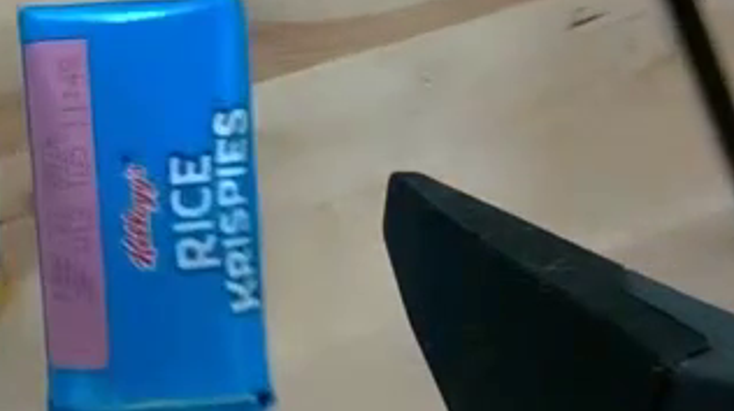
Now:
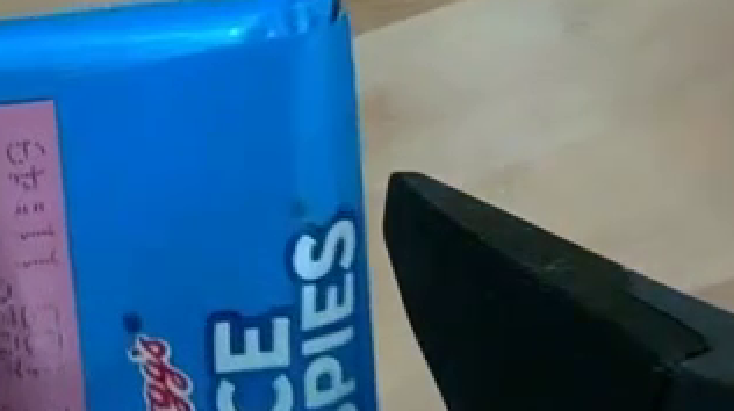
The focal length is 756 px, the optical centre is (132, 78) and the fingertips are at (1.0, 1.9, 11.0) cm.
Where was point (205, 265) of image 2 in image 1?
[166, 126]
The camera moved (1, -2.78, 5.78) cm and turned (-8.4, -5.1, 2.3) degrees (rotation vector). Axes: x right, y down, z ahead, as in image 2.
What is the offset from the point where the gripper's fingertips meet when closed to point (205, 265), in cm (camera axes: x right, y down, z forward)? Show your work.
Same point in image 1: (166, 126)
Lens distortion: small
Corrected for the turn = (166, 126) rotated by (8.4, 5.1, -2.3) degrees = (234, 12)
Shift in y = 12 − 265 = -253 px
Pixels from centre = 12 − 78 = -66 px
Depth = (focal length × move down − pixels from centre × move ahead) / shift = (756 × (-2.78) − (-66) × 5.78) / (-253) = (-2101.68 − (-381.48)) / (-253) = -1720.2 / (-253) = 6.8 cm
Right of the camera = (x − centre x) × depth / focal length = (205 − 132) × 6.8 / 756 = 0.7 cm
Down from the camera = (y − centre y) × depth / focal length = (265 − 78) × 6.8 / 756 = 1.7 cm
From the fingertips = (right, down, depth) − fingertips = (0.7, 1.7, 6.8) − (1.0, 1.9, 11.0) = (-0.3, -0.2, -4.2) cm
If I closed now, would that point be between the fingertips? maybe
